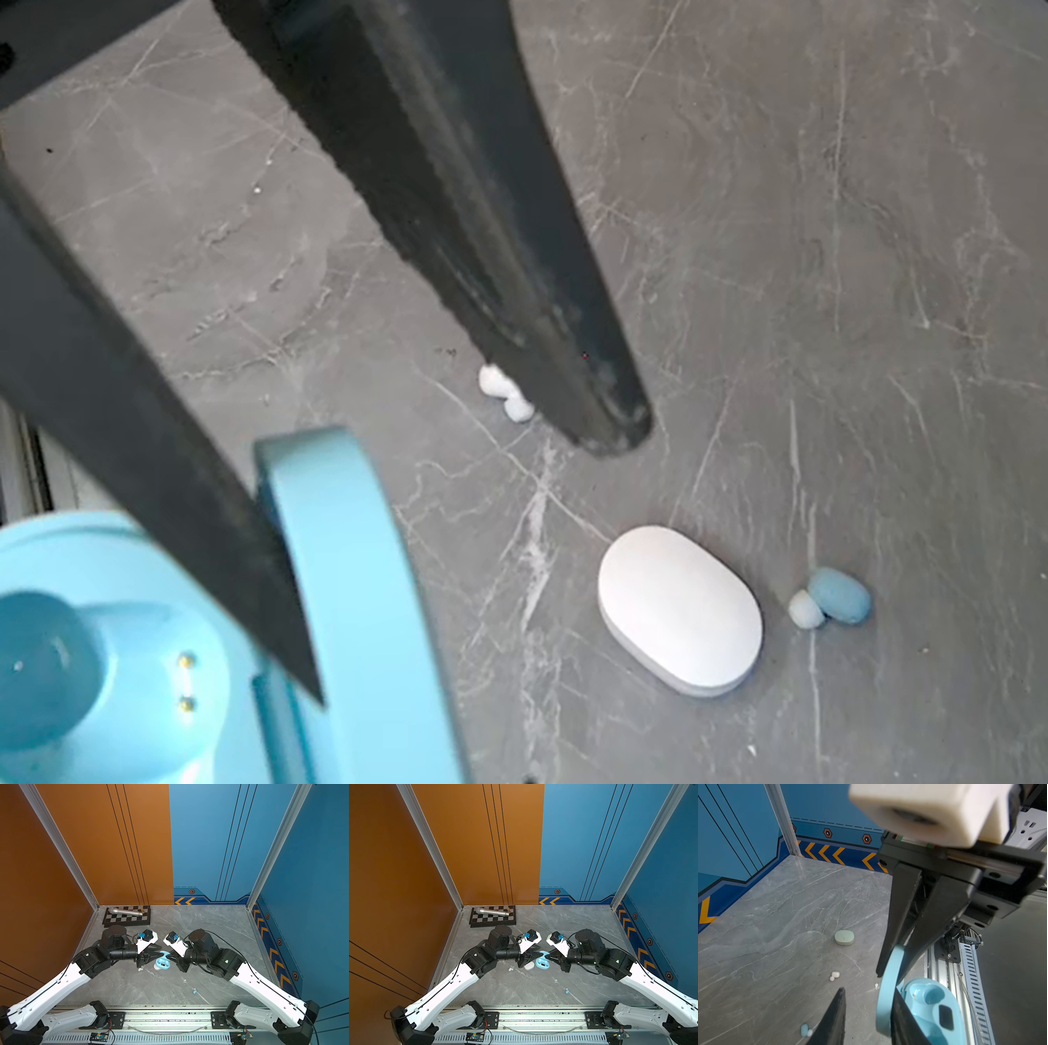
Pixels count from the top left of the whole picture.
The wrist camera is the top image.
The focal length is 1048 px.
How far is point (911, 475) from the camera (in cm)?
40.2
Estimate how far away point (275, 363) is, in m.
0.455
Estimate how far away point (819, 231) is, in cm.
46.1
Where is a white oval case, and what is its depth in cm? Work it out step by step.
Location: (678, 610)
Edge pixels: (636, 658), (720, 561)
Span in the image = √((720 − 636)² + (658 − 561)²) = 128 px
True span ≈ 4.3 cm
Depth = focal length × true span / span in the image = 1048 × 4.3 / 128 = 35.2 cm
